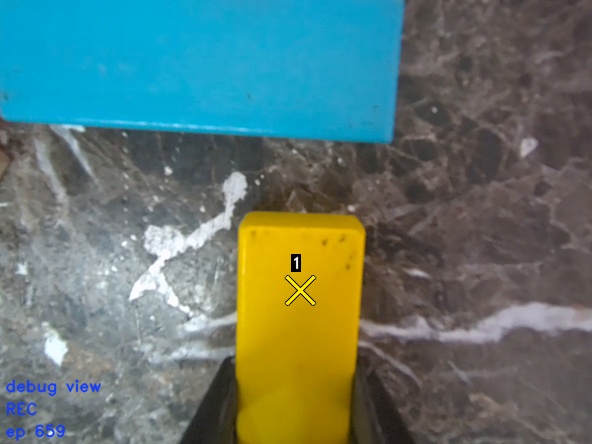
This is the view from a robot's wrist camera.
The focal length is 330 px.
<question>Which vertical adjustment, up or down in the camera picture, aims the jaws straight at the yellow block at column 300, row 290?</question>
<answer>Per the wrist feed, pointing the jaws at the yellow block at column 300, row 290 needs a move up.</answer>
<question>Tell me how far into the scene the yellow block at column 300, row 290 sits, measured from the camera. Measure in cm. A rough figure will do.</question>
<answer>From the viewpoint of this photo, the yellow block at column 300, row 290 is 8 centimetres away.</answer>
